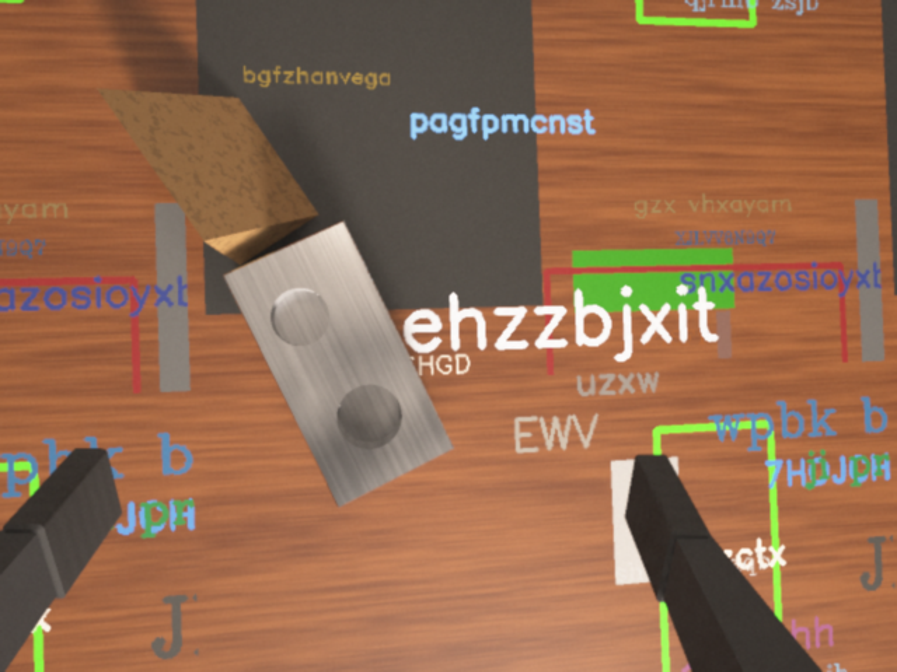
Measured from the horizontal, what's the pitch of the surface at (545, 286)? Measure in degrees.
0
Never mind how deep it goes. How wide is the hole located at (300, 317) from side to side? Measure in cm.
2
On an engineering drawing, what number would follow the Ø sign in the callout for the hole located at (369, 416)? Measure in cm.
2
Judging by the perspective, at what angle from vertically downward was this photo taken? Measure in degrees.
8
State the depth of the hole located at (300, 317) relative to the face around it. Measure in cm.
1
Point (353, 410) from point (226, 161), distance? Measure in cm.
10
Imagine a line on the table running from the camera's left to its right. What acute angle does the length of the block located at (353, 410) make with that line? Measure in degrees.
64
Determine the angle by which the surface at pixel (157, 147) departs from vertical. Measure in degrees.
33
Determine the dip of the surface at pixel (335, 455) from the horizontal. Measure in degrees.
0
